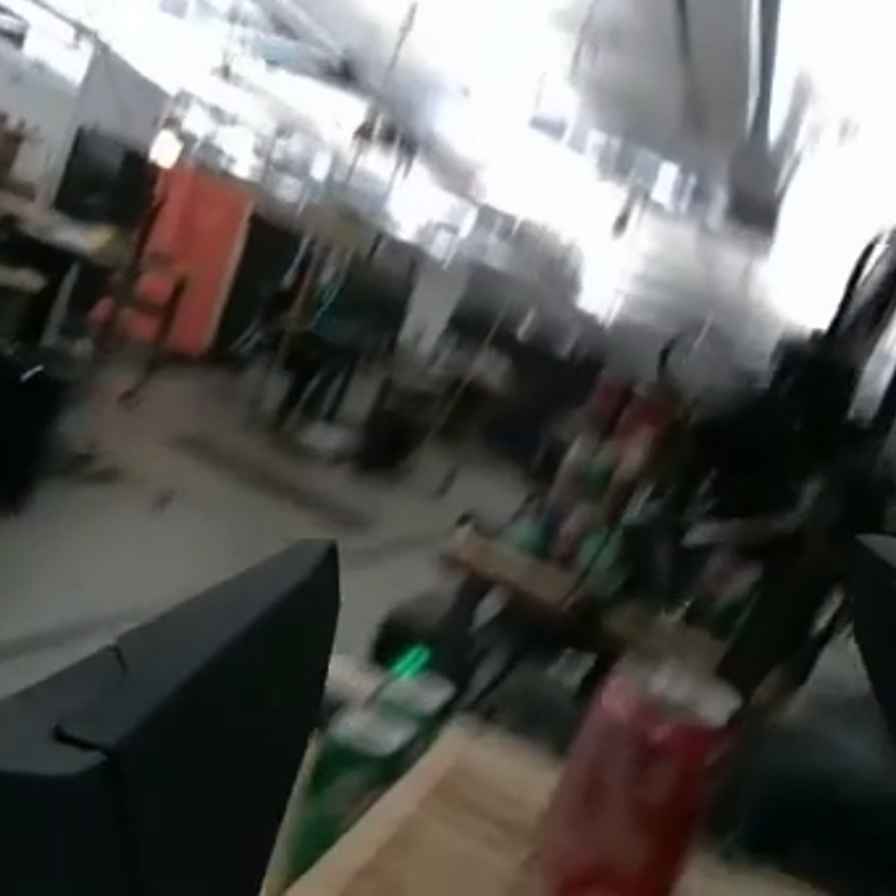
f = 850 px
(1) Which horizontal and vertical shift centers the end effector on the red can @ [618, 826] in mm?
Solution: It needs 31 millimeters right and 236 millimeters down.
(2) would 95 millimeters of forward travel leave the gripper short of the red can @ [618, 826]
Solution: yes
